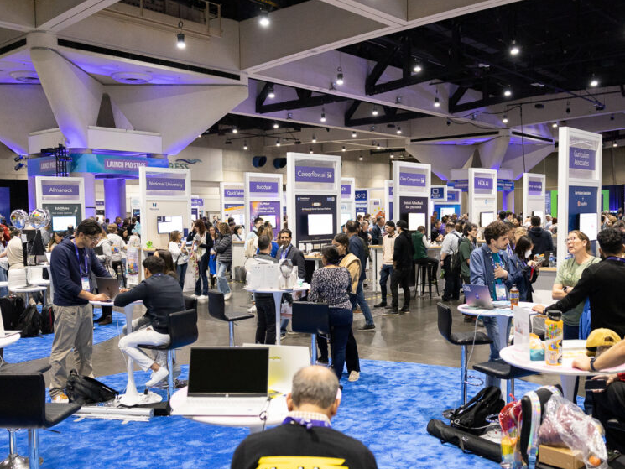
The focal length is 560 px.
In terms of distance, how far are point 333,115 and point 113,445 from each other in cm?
1431

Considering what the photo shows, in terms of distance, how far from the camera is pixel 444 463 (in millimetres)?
3689

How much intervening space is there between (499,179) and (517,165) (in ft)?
4.45

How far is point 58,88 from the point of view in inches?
411

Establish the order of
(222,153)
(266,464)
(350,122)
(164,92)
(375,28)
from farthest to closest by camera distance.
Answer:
1. (222,153)
2. (350,122)
3. (164,92)
4. (375,28)
5. (266,464)

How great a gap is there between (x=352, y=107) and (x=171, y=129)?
606 centimetres

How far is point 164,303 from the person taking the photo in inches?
190

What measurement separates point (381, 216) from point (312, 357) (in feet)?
25.3

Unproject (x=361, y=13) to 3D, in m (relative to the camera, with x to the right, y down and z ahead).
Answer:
(0.69, -3.10, 7.88)

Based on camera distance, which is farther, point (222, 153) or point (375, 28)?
point (222, 153)

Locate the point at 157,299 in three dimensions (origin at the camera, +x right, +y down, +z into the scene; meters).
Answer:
(-1.31, 0.56, 4.82)

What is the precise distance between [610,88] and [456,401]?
1394 centimetres

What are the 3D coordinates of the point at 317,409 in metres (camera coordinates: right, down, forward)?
(0.02, 0.55, 1.76)

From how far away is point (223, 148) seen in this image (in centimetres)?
2474

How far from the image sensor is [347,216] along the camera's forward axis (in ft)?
55.6

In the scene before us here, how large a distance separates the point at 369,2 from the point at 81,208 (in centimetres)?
697

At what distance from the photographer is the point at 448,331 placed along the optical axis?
4.52 meters

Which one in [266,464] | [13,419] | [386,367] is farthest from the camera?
[386,367]

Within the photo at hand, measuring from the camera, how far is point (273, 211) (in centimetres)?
1354

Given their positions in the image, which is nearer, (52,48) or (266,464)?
(266,464)

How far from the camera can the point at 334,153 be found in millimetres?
25641

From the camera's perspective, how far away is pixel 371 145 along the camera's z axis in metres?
24.3

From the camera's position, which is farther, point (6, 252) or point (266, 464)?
point (6, 252)
